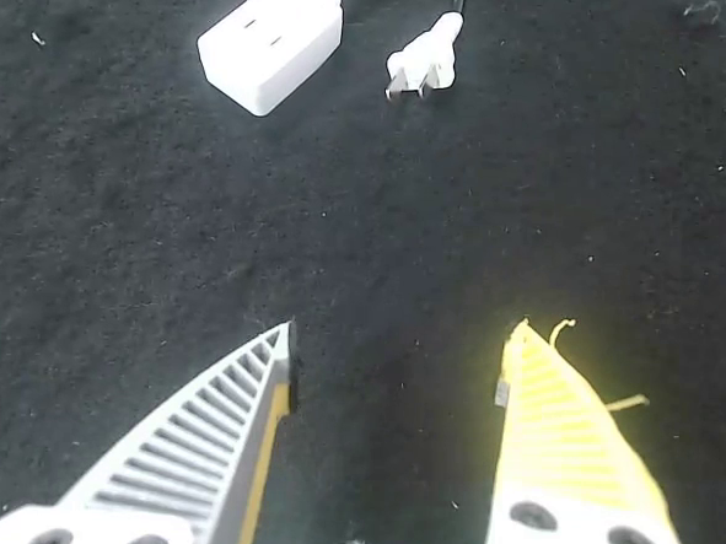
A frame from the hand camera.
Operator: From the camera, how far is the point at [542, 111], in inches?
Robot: 8.6
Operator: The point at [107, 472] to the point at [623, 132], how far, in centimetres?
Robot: 20.9
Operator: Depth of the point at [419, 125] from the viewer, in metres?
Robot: 0.209
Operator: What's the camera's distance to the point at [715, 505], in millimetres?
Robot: 167
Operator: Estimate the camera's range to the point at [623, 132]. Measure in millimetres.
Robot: 217
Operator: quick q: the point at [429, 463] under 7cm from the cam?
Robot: No
